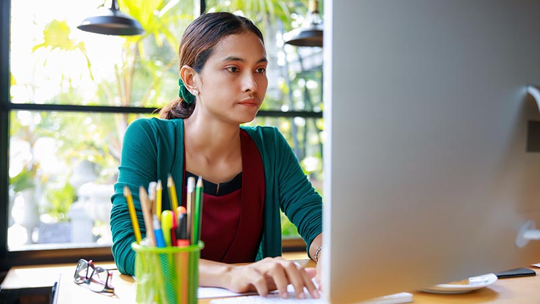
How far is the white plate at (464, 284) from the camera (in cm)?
98.9
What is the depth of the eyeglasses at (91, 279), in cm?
109.5
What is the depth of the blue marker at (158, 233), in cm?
78.3
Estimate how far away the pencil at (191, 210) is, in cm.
79.7
